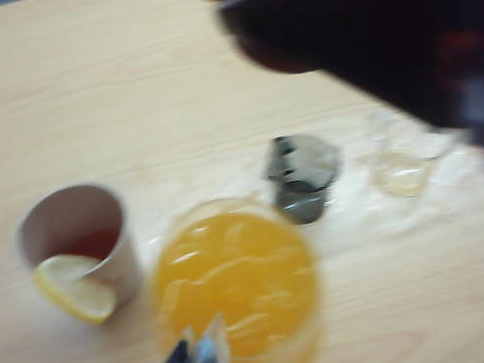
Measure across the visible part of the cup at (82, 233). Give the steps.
True size ≈ 8.0 cm
Edge pixels: (29, 210), (136, 256)
Apparent size = sqrt((136 - 29)^2 + (256 - 210)^2) = 116 px
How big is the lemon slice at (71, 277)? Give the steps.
True size ≈ 5.3 cm
Edge pixels: (47, 259), (114, 309)
Apparent size = sqrt((114 - 47)^2 + (309 - 259)^2) = 84 px
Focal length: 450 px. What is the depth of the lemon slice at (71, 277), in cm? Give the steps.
Depth = focal length * true size / apparent size = 450 * 5.3 / 84 = 28.4 cm
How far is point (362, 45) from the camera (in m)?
0.139
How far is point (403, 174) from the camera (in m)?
0.426
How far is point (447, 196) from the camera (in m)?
0.411
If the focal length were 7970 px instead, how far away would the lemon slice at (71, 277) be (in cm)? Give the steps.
Depth = focal length * true size / apparent size = 7970 * 5.3 / 84 = 502.9 cm
